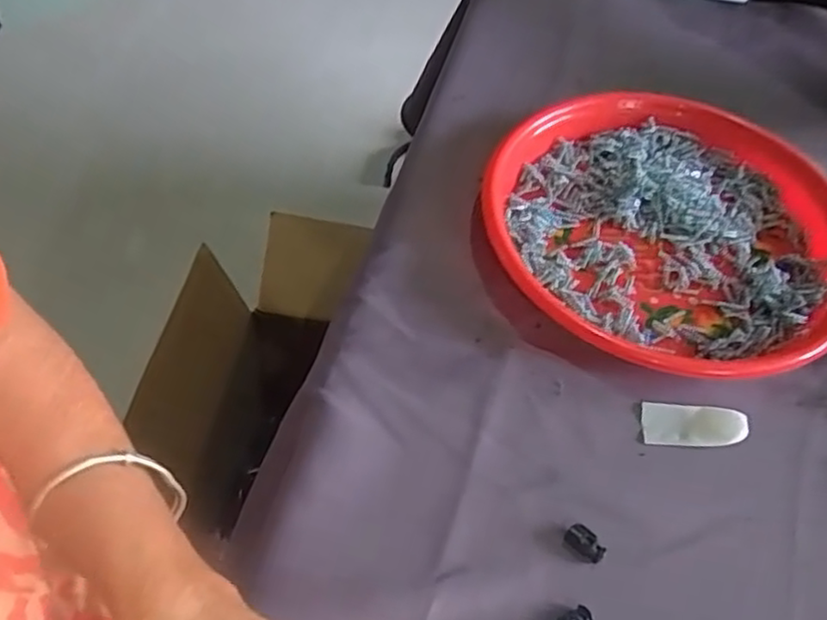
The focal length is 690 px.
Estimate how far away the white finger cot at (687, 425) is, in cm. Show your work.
Edge pixels: (639, 423), (749, 430)
Actual span ≈ 6.1 cm
Apparent span = √((749 - 639)² + (430 - 423)²) = 110 px
Distance from the camera = focal length × actual span / apparent span = 690 × 6.1 / 110 = 38.3 cm
